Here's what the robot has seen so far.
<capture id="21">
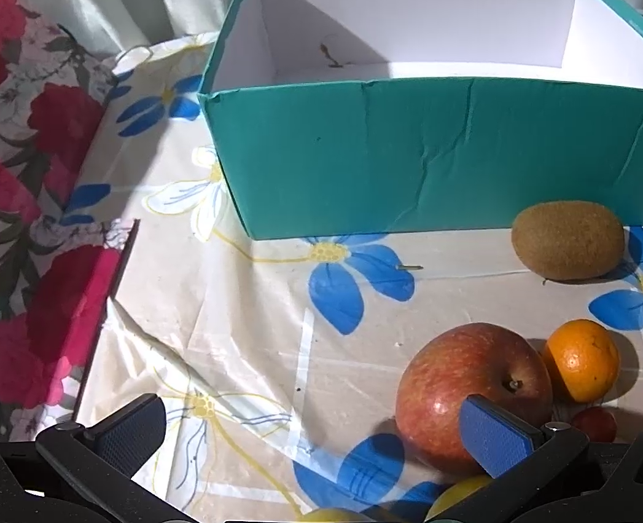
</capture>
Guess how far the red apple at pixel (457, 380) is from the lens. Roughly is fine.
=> The red apple at pixel (457, 380) sits about 6 inches away.
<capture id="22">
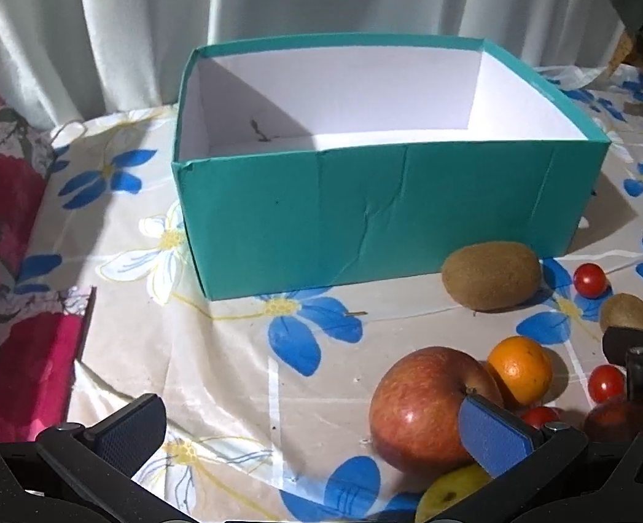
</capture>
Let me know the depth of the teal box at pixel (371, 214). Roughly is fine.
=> Looks like 11 inches.
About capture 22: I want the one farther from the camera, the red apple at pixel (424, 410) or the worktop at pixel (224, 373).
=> The worktop is further.
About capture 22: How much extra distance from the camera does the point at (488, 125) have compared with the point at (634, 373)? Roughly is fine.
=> 12 inches more distance.
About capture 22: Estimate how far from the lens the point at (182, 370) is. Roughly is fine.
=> The depth is 10 inches.
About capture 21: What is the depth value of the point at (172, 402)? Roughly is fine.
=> Maybe 9 inches.
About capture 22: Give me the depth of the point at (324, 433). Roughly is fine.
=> It's about 9 inches away.
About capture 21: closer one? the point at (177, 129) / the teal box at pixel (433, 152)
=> Should be the teal box at pixel (433, 152).
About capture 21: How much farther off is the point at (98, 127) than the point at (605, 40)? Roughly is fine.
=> Around 4 inches deeper.
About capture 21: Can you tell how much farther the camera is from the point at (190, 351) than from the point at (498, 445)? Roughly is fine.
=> My estimate is 5 inches.
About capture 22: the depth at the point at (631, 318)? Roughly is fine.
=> It's roughly 10 inches from the lens.
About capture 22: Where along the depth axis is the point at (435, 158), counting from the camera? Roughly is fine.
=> I'd estimate 10 inches.
